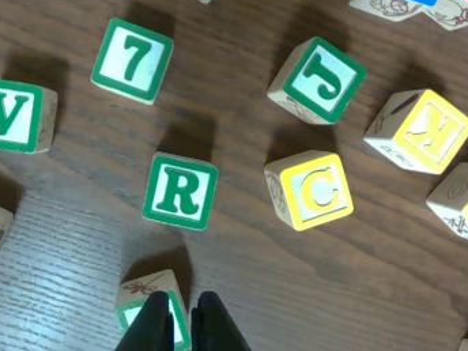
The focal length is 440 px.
[request] After a pan to centre the yellow block @ (313, 180) that stops halfway, on which side of centre does the yellow block @ (313, 180) remain, left or right?
[reply] right
[request] Which direction should a lid resting on the yellow block @ (313, 180) be shifted in the image to cover the green picture cube @ (14, 110) instead, left or right?
[reply] left
[request] To move the green-framed cube @ (135, 56) toward the frame edge it is already nearest, should the wrist yaw right or left?
[reply] right
[request] Gust hitting the green-framed cube @ (135, 56) on its centre-facing side: would it move left or right in the photo?
[reply] left
[request] Which side of the green picture cube @ (14, 110) do I nudge, left or right, so it ends up closer to the middle of the image?
[reply] left
